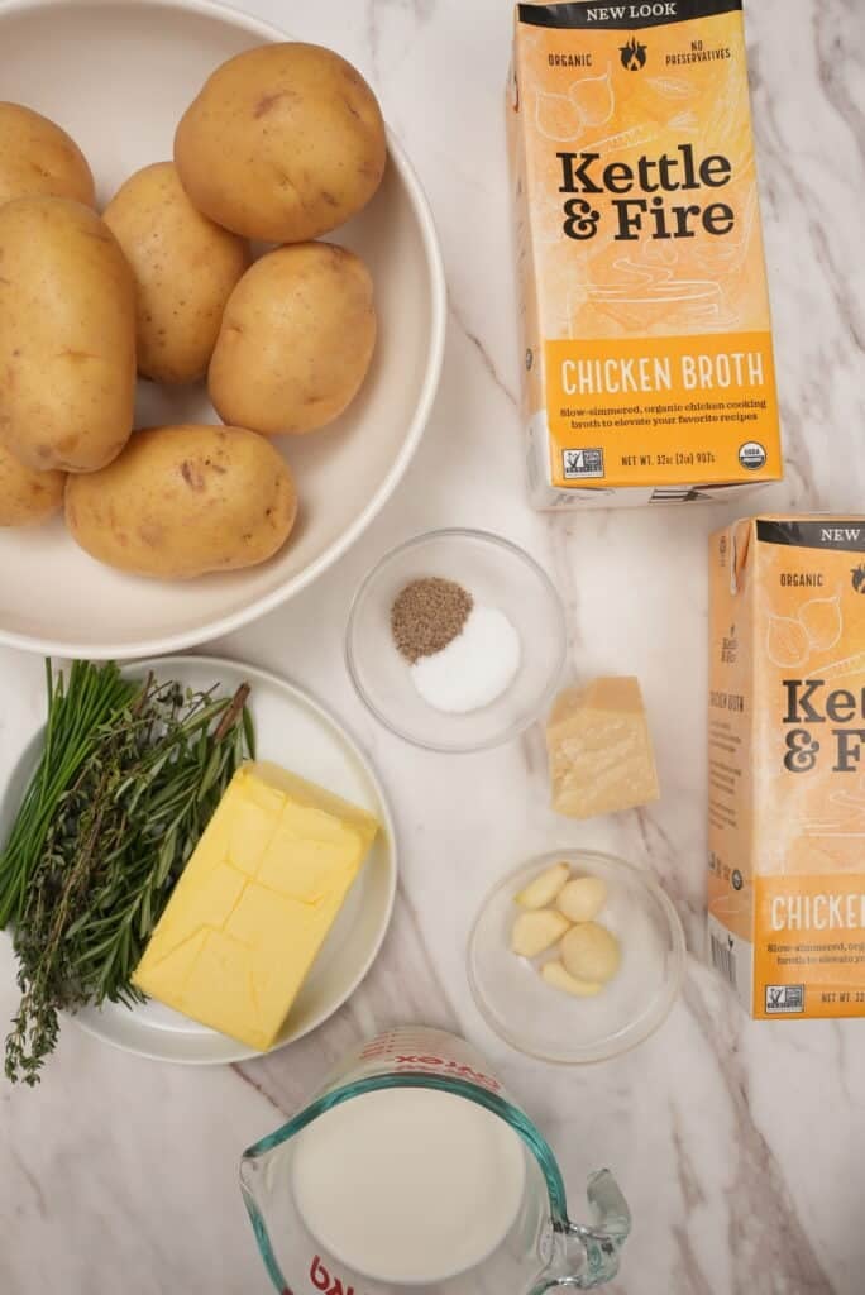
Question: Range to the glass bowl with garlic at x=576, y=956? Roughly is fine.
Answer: 0.62 m

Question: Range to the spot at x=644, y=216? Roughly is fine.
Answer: 0.54 m

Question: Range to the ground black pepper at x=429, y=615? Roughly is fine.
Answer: 0.62 m

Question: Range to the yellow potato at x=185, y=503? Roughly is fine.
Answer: 0.52 m

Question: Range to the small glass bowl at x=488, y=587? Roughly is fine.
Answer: 0.65 m

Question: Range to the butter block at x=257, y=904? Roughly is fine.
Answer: 0.58 m

